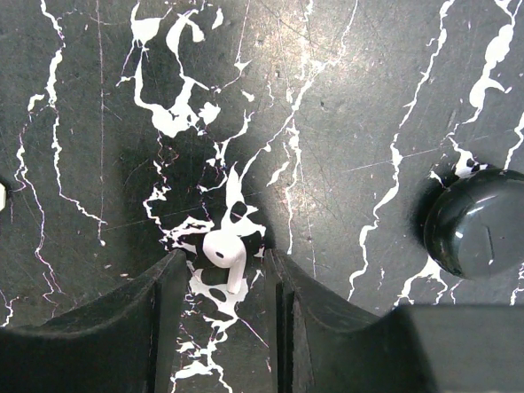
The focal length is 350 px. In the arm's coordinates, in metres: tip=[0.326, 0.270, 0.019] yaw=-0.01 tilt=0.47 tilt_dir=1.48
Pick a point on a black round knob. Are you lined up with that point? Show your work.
Black round knob: pixel (476, 222)
Going straight down, the gripper lands at: (224, 251)
Gap right in the image: about 0.099 m
Gap up in the image: about 0.019 m
Image right, in the arm's axes = (cos(yaw), sin(yaw)) = (cos(-0.01), sin(-0.01)) = (1.000, -0.010)
Image up, in the arm's axes = (-sin(yaw), cos(yaw)) = (0.010, 1.000)
Move = gap right * image right + gap up * image up = 0.099 * (1.000, -0.010) + 0.019 * (0.010, 1.000) = (0.099, 0.018) m
Goal = tip + move = (0.326, 0.270) + (0.099, 0.018) = (0.425, 0.288) m
Length of the move = sqrt(0.099^2 + 0.018^2) = 0.101 m
Lined up (within 0.02 m)? 0.101 >= 0.02, so no
